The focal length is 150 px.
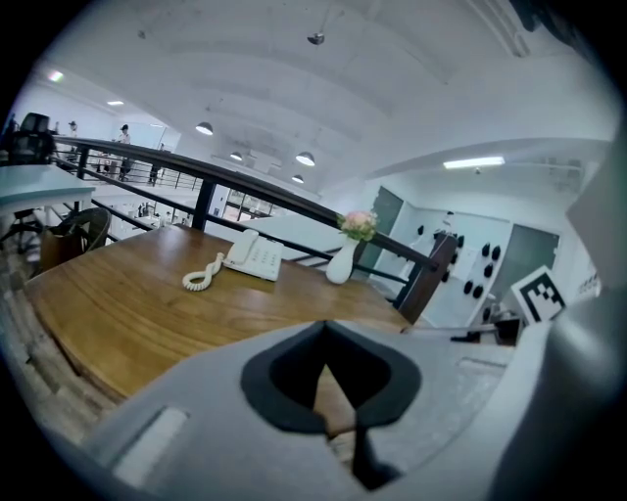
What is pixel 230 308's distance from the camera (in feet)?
1.065

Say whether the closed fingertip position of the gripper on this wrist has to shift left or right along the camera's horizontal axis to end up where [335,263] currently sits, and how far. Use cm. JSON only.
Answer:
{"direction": "right", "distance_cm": 7.7}

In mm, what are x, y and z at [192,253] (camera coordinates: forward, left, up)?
(443, 455, -16)

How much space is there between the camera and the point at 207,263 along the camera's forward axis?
440 mm

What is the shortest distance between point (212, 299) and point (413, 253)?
127.9 centimetres

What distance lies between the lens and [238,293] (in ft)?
1.288

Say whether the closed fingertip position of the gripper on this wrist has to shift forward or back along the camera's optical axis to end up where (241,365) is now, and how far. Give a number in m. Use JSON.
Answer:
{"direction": "back", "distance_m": 0.059}

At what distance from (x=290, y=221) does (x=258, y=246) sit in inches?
70.51

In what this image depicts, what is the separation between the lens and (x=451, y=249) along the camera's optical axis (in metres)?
1.242

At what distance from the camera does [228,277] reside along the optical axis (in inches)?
17.05

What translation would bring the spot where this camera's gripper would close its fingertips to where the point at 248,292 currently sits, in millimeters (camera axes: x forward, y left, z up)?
(308, 220, -77)

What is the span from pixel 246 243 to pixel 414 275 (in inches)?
53.55

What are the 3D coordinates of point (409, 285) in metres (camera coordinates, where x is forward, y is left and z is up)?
(1.204, -0.839, -0.327)

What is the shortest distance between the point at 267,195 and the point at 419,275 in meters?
1.436

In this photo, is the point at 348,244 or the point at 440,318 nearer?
the point at 348,244

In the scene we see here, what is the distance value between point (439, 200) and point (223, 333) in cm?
501.2

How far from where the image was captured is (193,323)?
0.230m

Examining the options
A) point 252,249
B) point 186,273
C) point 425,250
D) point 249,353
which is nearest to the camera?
point 249,353

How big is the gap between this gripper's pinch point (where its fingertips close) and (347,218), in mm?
574

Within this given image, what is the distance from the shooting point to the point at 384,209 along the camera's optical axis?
413.2 cm

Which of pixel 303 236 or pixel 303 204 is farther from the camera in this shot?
pixel 303 236

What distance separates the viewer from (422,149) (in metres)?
1.693

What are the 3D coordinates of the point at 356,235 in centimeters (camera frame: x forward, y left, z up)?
(64.6, -17.0, 6.4)

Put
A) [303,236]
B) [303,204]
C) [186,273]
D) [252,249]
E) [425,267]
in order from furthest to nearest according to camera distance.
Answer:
[303,236] > [425,267] > [303,204] > [252,249] > [186,273]

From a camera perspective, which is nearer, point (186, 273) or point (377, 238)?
point (186, 273)

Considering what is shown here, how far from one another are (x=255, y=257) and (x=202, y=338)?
0.360m

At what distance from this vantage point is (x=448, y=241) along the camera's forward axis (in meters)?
1.238
